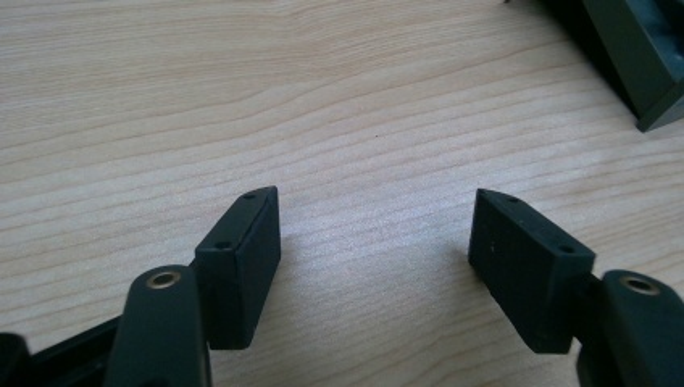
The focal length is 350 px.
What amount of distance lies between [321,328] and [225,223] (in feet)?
0.153

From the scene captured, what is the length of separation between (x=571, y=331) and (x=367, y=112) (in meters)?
0.102

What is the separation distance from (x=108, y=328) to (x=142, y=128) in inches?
3.83

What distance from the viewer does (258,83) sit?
0.149m

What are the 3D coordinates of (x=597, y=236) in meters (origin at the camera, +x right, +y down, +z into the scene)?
(0.085, 0.014, 0.115)

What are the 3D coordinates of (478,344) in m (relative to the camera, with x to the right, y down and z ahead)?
(0.039, 0.043, 0.101)

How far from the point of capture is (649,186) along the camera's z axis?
0.124 metres

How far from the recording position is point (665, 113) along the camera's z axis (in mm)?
127

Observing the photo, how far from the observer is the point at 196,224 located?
11.8 cm

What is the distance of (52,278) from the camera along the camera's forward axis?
109 mm

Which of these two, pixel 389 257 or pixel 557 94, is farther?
pixel 557 94

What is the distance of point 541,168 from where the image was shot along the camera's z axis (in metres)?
0.129

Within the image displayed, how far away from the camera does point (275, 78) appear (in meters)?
0.150

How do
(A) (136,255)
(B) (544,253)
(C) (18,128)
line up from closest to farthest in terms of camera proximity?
1. (B) (544,253)
2. (A) (136,255)
3. (C) (18,128)

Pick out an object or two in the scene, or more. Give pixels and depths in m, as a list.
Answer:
- rack [638,66]: 0.131 m

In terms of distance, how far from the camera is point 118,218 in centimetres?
11.9

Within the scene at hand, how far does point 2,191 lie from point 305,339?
0.396ft

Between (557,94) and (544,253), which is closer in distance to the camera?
(544,253)
